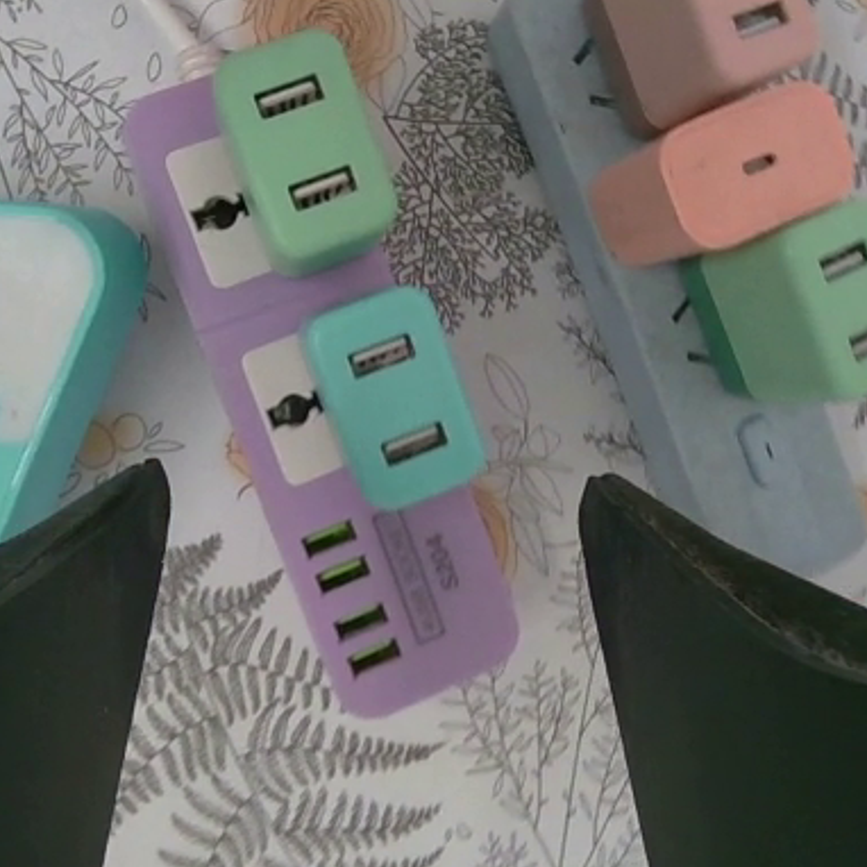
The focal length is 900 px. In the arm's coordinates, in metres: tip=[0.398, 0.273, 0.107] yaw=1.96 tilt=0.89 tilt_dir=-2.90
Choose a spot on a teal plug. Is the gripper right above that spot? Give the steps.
Teal plug: pixel (391, 398)
Going straight down, the gripper lands at: (355, 477)
Offset right in the picture ≈ 0.006 m
Offset up in the picture ≈ 0.015 m
Picture right, in the arm's axes = (cos(yaw), sin(yaw)) = (cos(1.96), sin(1.96)) = (-0.379, 0.925)
Picture up, in the arm's axes = (-sin(yaw), cos(yaw)) = (-0.925, -0.379)
Move = offset right × picture right + offset up × picture up = 0.006 × (-0.379, 0.925) + 0.015 × (-0.925, -0.379) = (-0.016, 0.000) m
New position = tip + move = (0.398, 0.273) + (-0.016, 0.000) = (0.382, 0.273) m
Length of the move = √((-0.016)² + 0.000²) = 0.016 m
Lined up (within 0.02 m)? 0.016 < 0.02, so yes
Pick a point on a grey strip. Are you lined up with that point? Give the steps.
Grey strip: pixel (788, 504)
Going straight down, the gripper lands at: (355, 477)
Offset right in the picture ≈ 0.122 m
Offset up in the picture ≈ -0.013 m
Picture right, in the arm's axes = (cos(yaw), sin(yaw)) = (cos(1.96), sin(1.96)) = (-0.379, 0.925)
Picture up, in the arm's axes = (-sin(yaw), cos(yaw)) = (-0.925, -0.379)
Move = offset right × picture right + offset up × picture up = 0.122 × (-0.379, 0.925) + (-0.013) × (-0.925, -0.379) = (-0.034, 0.118) m
New position = tip + move = (0.398, 0.273) + (-0.034, 0.118) = (0.364, 0.391) m
Length of the move = √((-0.034)² + 0.118²) = 0.123 m
Lined up (within 0.02 m)? 0.123 ≥ 0.02, so no
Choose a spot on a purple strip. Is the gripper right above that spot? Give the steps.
Purple strip: pixel (414, 618)
Going straight down, the gripper lands at: (355, 477)
Offset right in the picture ≈ 0.020 m
Offset up in the picture ≈ -0.040 m
Picture right, in the arm's axes = (cos(yaw), sin(yaw)) = (cos(1.96), sin(1.96)) = (-0.379, 0.925)
Picture up, in the arm's axes = (-sin(yaw), cos(yaw)) = (-0.925, -0.379)
Move = offset right × picture right + offset up × picture up = 0.020 × (-0.379, 0.925) + (-0.040) × (-0.925, -0.379) = (0.029, 0.034) m
New position = tip + move = (0.398, 0.273) + (0.029, 0.034) = (0.427, 0.307) m
Length of the move = √(0.029² + 0.034²) = 0.045 m
Lined up (within 0.02 m)? 0.045 ≥ 0.02, so no
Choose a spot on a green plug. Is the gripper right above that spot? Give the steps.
Green plug: pixel (300, 153)
Going straight down, the gripper lands at: (355, 477)
Offset right in the picture ≈ -0.011 m
Offset up in the picture ≈ 0.061 m
Picture right, in the arm's axes = (cos(yaw), sin(yaw)) = (cos(1.96), sin(1.96)) = (-0.379, 0.925)
Picture up, in the arm's axes = (-sin(yaw), cos(yaw)) = (-0.925, -0.379)
Move = offset right × picture right + offset up × picture up = -0.011 × (-0.379, 0.925) + 0.061 × (-0.925, -0.379) = (-0.052, -0.033) m
New position = tip + move = (0.398, 0.273) + (-0.052, -0.033) = (0.346, 0.240) m
Length of the move = √((-0.052)² + (-0.033)²) = 0.062 m
Lined up (within 0.02 m)? 0.062 ≥ 0.02, so no
